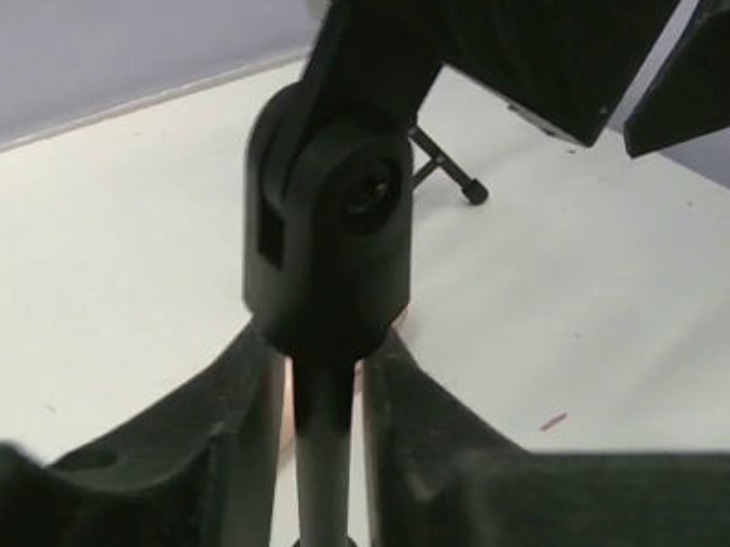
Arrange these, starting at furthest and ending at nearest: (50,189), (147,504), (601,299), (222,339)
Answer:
(50,189) → (601,299) → (222,339) → (147,504)

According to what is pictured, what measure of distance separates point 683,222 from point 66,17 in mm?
522

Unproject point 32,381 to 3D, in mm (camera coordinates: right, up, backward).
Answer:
(-187, -60, -401)

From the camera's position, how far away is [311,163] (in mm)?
97

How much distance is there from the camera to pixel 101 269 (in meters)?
0.47

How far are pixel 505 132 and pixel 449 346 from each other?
0.901 feet

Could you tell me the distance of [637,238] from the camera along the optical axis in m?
0.54

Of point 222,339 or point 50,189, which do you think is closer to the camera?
point 222,339

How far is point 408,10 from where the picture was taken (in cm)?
8.9

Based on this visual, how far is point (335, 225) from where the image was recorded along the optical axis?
103 millimetres

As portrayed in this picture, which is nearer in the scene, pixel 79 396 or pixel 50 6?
pixel 79 396

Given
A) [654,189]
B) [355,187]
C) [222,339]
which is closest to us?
[355,187]

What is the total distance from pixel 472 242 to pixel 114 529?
19.14 inches

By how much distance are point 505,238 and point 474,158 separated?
107 millimetres

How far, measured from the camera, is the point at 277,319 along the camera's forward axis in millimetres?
114

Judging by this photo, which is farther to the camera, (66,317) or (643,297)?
(643,297)

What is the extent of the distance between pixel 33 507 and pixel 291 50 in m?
0.75

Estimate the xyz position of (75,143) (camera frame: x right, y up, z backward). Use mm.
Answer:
(-241, 108, -586)

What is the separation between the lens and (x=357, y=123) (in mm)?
98

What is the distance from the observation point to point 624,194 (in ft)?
1.90

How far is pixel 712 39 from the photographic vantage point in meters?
0.25

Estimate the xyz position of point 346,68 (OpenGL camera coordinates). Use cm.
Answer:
(-0.2, 2.8, -9.5)

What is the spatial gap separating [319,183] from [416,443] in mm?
37
